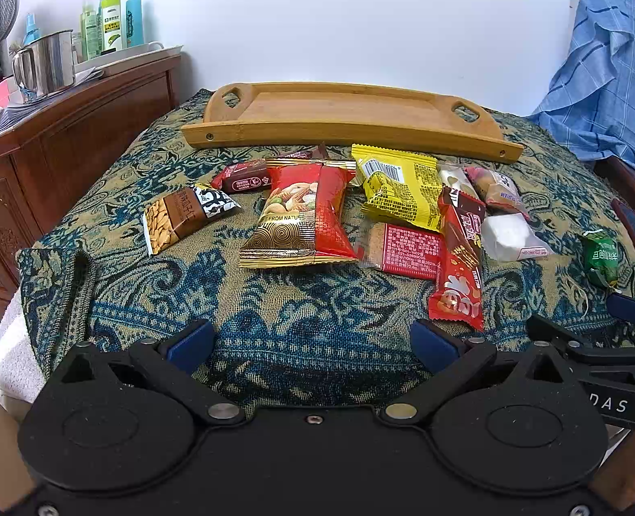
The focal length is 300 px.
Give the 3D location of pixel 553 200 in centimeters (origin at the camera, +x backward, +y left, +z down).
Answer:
(-23.5, -24.2, -5.7)

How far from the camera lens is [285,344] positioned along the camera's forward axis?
14.1 cm

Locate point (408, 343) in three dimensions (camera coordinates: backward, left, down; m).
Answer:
(-0.142, -0.045, 0.043)

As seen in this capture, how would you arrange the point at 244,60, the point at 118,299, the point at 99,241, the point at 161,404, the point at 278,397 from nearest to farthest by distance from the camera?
the point at 161,404 → the point at 278,397 → the point at 118,299 → the point at 99,241 → the point at 244,60

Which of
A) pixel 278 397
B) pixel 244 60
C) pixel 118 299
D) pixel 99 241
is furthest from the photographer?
pixel 244 60

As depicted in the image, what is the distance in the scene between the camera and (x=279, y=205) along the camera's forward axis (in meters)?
0.162

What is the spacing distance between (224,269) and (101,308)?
85 mm

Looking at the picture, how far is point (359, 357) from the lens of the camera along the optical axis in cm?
13.7

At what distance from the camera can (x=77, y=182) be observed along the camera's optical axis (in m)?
0.289

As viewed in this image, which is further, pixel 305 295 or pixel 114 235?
pixel 114 235

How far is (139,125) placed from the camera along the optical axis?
1.401 ft

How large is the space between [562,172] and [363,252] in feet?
1.204

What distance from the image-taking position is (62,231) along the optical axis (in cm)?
20.6

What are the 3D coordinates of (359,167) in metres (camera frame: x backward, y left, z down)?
(-0.214, -0.031, -0.066)

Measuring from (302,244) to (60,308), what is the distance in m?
0.160

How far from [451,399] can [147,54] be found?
62.0 centimetres

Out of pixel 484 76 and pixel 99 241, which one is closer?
pixel 99 241

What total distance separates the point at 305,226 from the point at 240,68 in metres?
0.636

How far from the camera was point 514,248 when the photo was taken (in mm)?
174

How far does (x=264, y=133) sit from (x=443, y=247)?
7.95 inches

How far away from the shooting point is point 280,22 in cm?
52.1

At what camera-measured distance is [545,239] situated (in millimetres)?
201

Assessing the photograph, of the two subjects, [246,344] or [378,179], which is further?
[378,179]
